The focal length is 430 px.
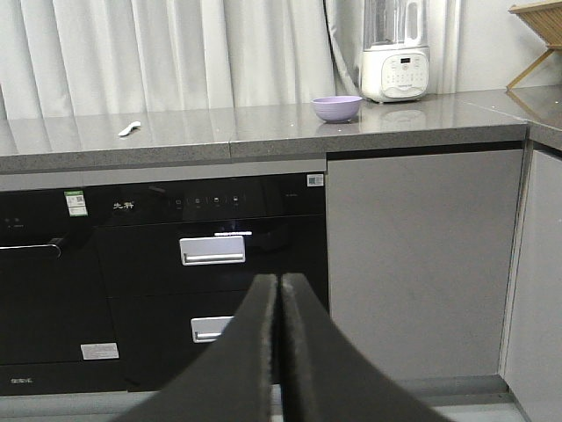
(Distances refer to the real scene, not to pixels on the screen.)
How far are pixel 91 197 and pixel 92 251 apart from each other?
150mm

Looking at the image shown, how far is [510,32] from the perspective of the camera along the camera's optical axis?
154.4 cm

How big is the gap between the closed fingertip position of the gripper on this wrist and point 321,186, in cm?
96.2

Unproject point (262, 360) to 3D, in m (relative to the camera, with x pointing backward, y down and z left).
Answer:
(-0.077, 0.028, 0.003)

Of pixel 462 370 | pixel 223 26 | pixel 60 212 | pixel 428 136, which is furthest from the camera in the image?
pixel 223 26

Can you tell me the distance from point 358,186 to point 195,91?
2.738ft

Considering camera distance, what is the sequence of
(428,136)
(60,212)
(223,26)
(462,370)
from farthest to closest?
(223,26), (462,370), (60,212), (428,136)

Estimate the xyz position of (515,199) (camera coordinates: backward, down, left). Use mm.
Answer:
(-1075, 5, -569)

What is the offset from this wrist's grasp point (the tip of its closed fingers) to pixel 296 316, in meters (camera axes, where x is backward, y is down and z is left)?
(0.026, -0.005, -0.003)

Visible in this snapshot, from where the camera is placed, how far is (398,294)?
117.4 centimetres

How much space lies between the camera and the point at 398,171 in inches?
41.49

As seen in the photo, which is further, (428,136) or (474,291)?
(474,291)

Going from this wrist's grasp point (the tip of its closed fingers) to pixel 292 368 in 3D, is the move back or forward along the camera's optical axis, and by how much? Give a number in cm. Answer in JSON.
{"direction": "back", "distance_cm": 3.7}

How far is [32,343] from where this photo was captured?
4.035 feet

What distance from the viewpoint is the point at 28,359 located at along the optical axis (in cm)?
124.8

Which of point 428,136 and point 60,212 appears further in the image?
point 60,212

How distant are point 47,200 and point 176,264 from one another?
1.140 ft

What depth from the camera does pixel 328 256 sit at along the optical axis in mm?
1138

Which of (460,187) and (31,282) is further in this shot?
(31,282)

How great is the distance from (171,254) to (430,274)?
2.213 feet

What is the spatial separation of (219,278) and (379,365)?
0.522 metres

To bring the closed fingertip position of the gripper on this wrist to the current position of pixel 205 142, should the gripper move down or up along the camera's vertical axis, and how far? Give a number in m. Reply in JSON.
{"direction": "up", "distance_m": 0.157}

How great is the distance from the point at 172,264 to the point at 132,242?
0.382 feet

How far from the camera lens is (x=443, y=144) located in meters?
1.029

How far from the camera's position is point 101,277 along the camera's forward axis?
116.2 centimetres

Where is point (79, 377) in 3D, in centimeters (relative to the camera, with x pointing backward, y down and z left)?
(-127.5, 51.9, 57.9)

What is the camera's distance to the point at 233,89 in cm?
162.3
